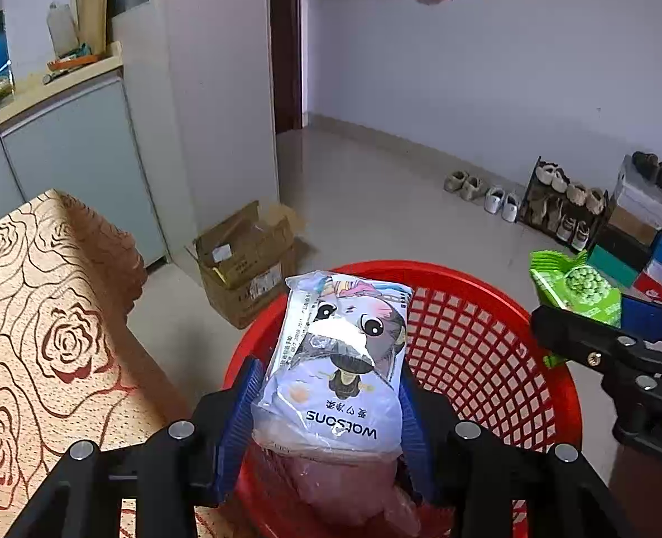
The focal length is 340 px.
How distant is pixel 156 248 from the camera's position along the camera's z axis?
111.3cm

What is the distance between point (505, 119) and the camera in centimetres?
144.6

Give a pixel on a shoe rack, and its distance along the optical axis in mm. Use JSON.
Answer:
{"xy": [556, 205], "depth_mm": 1294}

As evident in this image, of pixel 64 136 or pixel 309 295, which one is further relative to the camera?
pixel 64 136

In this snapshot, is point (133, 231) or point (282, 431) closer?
point (282, 431)

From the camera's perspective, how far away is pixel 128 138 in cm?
83.1

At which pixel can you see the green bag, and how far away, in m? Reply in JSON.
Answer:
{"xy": [573, 287], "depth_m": 0.127}

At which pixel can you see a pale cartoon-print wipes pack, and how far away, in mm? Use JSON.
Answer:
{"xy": [339, 357], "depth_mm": 103}

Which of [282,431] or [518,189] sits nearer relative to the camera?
[282,431]

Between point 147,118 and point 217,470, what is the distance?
0.934 metres

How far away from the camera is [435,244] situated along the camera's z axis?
51.78 inches

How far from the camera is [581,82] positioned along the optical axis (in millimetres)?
1068

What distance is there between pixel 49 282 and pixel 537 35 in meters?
1.805

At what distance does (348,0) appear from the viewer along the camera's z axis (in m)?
1.527

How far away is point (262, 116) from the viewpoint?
0.885 meters

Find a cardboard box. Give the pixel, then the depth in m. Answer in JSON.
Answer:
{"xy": [244, 257], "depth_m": 0.891}

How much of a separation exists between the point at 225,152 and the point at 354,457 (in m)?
0.891

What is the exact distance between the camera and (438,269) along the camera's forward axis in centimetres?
23.1

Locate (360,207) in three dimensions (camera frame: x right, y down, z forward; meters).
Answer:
(0.131, -0.268, 1.488)

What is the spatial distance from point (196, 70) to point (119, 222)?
1.820ft

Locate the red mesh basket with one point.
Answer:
(484,334)

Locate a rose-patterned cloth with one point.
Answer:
(15, 334)

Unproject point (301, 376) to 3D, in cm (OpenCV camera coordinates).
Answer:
(-0.9, 3.3, 10.1)
